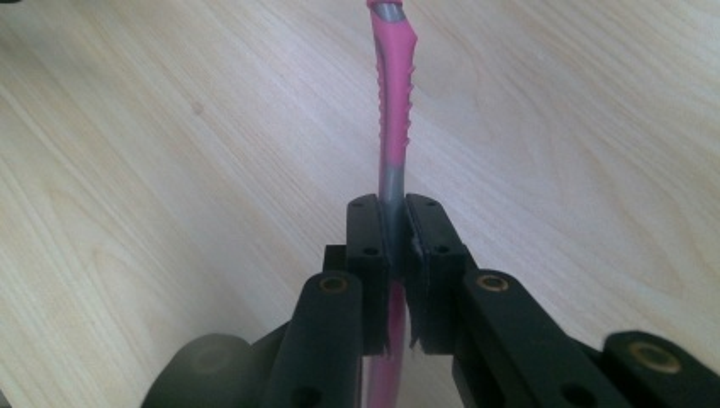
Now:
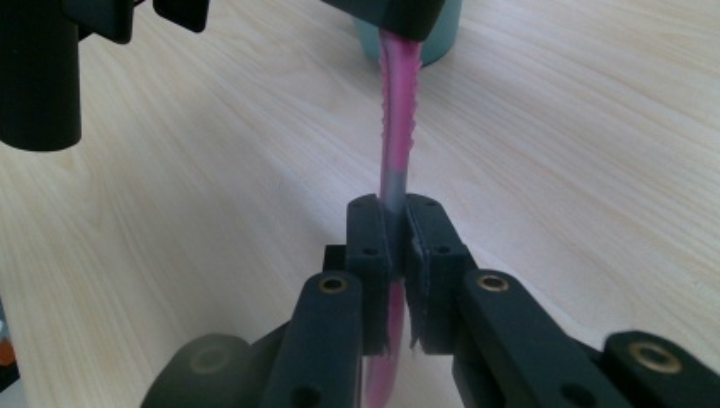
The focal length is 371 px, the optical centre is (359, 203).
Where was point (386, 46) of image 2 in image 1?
moved
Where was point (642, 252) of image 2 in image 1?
[504, 26]
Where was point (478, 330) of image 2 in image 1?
on the gripper
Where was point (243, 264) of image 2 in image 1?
[92, 51]
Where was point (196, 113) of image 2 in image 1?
out of view
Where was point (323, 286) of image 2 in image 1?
on the gripper
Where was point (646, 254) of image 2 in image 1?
[507, 28]
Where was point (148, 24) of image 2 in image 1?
out of view
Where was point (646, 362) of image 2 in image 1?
on the gripper
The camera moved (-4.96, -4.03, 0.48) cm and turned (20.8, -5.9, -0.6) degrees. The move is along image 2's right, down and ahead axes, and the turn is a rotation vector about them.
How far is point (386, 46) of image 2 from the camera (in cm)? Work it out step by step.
Match in image 1: it moved, so can't triangulate
Depth: about 8.0 cm
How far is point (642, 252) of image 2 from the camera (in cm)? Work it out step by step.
Match in image 1: (504, 26)
Lens distortion: small
Corrected for the turn = (504, 26) rotated by (-20.8, 5.9, 0.6) degrees = (535, 170)
Disparity in x = 535 - 642 = -107 px
Pixels from centre = 535 - 359 = 176 px
Depth = (focal length * move right - pixels from centre * move ahead) / disparity = (371 * (-4.96) - 176 * 0.48) / (-107) = (-1840.16 - 84.48) / (-107) = -1924.64 / (-107) = 18.0 cm
